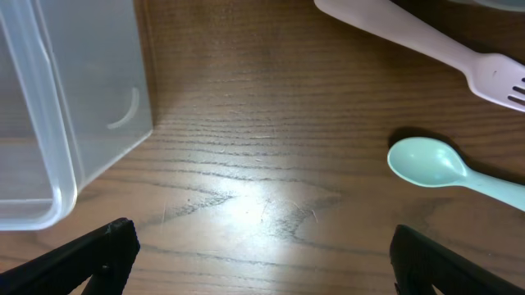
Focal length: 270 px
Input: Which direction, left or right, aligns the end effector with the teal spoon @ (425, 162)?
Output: To line up with the teal spoon @ (425, 162), the gripper must shift right.
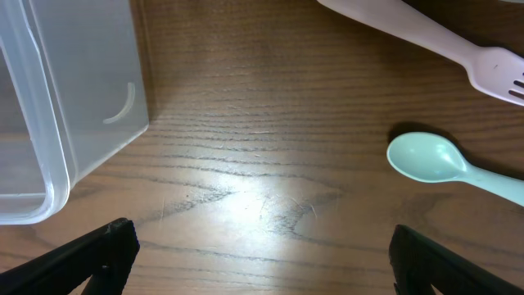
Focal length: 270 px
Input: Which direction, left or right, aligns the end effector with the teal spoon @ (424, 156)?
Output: To line up with the teal spoon @ (424, 156), the gripper must shift right.
